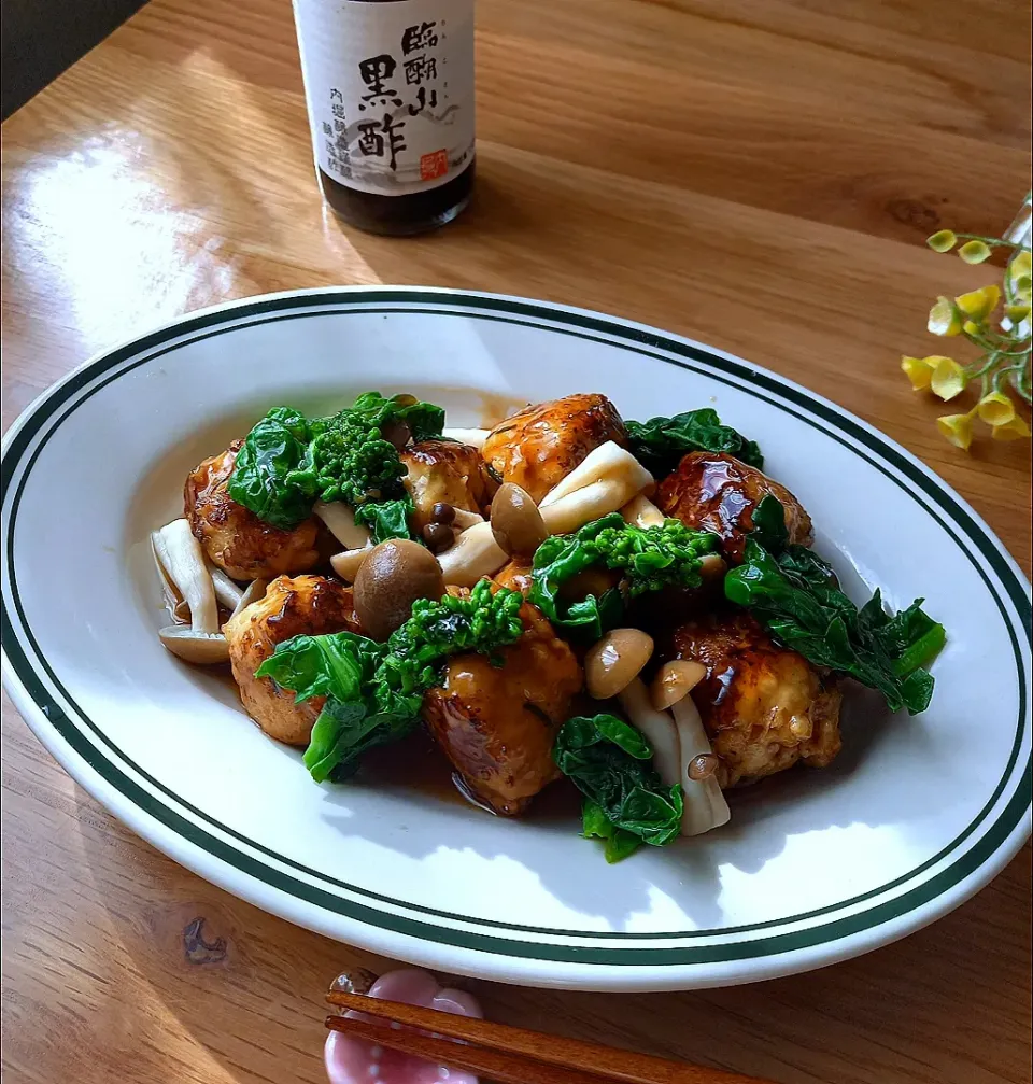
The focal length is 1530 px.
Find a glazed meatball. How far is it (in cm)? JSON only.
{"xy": [505, 716], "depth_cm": 34.6}
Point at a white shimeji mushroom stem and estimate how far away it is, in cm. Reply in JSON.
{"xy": [193, 594], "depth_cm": 39.5}
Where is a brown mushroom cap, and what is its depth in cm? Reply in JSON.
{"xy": [395, 585], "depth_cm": 35.6}
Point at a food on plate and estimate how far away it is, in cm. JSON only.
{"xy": [532, 603], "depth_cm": 36.3}
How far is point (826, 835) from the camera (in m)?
0.35
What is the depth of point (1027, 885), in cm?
37.2
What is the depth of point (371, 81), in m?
0.46
